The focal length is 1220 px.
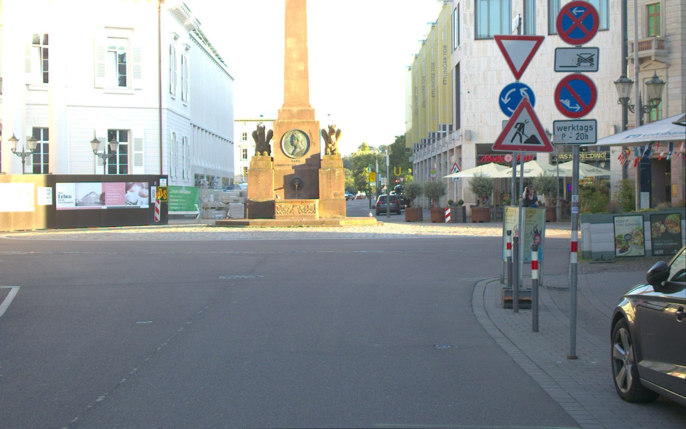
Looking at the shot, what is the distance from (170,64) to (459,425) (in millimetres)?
65108

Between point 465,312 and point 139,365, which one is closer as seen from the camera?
point 139,365

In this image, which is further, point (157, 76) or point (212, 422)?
point (157, 76)

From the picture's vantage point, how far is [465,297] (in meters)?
17.7

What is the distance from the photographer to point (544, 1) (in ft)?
229

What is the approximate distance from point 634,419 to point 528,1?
63.8 m

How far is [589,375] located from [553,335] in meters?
2.75

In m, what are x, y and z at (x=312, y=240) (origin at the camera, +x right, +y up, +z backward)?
(-0.80, -0.86, -34.84)

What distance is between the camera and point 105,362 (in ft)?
36.6

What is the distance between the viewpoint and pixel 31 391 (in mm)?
9568

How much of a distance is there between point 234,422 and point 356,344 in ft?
13.9

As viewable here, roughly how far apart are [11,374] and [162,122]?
61658 mm

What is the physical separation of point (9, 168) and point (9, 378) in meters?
57.7

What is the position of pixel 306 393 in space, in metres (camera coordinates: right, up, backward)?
(-0.27, -1.41, -9.50)

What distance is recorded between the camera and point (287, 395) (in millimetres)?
9307

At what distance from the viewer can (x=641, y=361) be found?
8.83m

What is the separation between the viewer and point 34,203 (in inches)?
2205

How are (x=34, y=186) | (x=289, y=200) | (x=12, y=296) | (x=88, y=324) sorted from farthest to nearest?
(x=34, y=186), (x=289, y=200), (x=12, y=296), (x=88, y=324)

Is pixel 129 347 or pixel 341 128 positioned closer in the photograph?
pixel 129 347

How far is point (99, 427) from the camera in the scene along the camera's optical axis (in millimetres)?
8115

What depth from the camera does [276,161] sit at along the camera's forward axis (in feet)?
148

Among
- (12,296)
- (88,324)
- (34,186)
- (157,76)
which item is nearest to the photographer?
(88,324)

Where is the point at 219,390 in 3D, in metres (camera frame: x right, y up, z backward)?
(-0.96, -1.41, -9.63)
